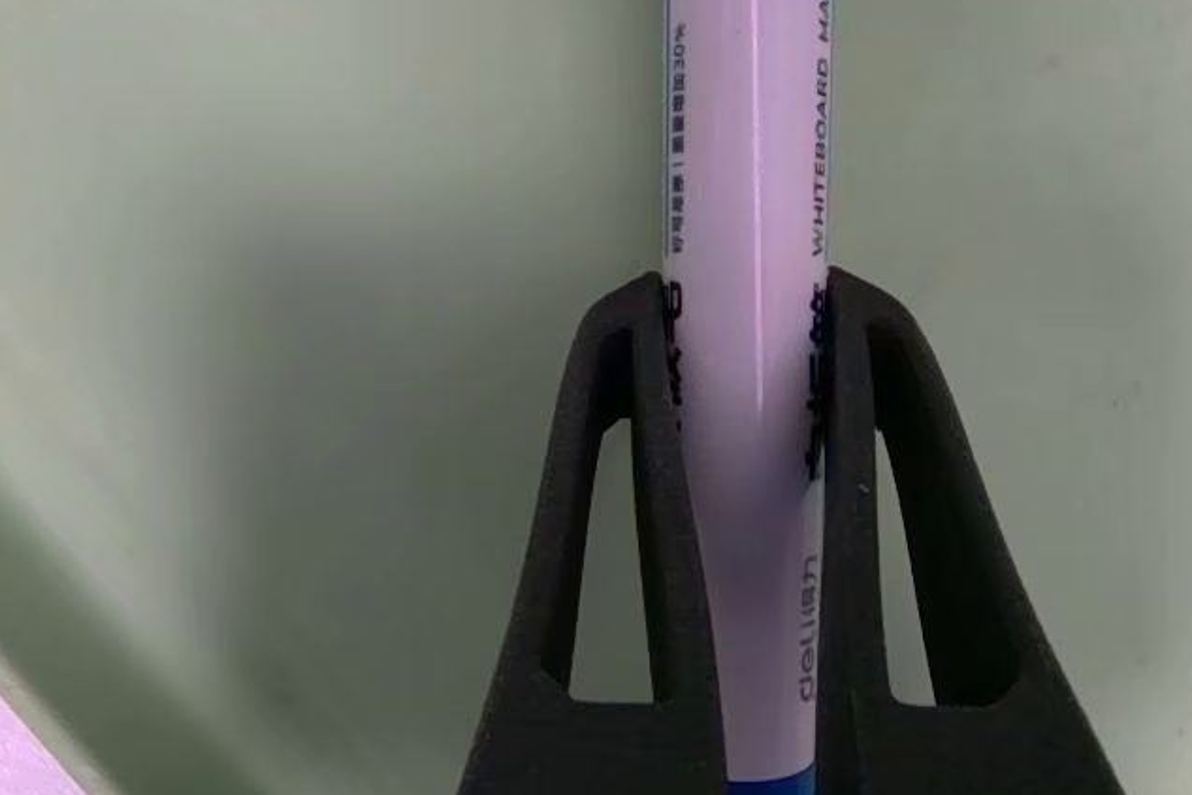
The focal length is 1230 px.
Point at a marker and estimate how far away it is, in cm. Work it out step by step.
Pixel: (750, 157)
Edges: (671, 300), (823, 300)
Apparent size = 823 - 671 = 152 px
Real size: about 1.3 cm
Distance from the camera = focal length * real size / apparent size = 1230 * 1.3 / 152 = 10.5 cm
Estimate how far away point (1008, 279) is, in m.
0.131
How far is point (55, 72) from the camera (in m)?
0.126
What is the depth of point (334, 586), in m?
0.130
